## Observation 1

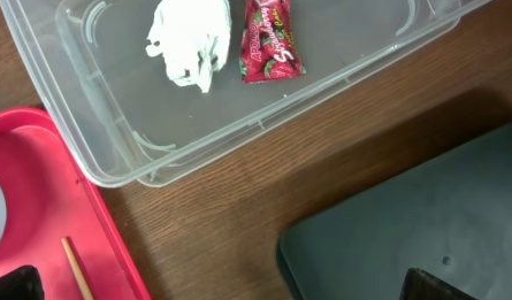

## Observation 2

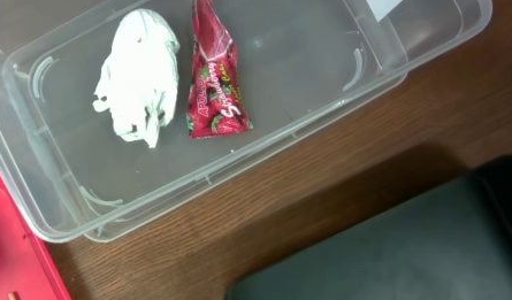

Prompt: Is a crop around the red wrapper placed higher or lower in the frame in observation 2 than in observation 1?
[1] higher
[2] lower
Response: [2] lower

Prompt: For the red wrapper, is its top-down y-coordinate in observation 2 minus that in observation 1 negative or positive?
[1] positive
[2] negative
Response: [1] positive

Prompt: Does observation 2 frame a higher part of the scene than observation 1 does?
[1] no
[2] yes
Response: [2] yes

